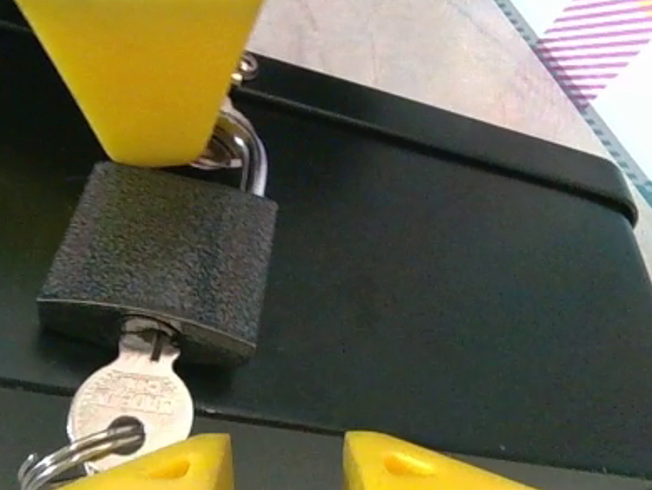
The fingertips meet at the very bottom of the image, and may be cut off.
the padlock located at 159,261 horizontal offset from tool tip ... 2cm to the left.
end effector approach offset of the padlock located at 159,261 ... 2cm.
Hand cam up/down from the tool axis for the padlock located at 159,261 ... Up.
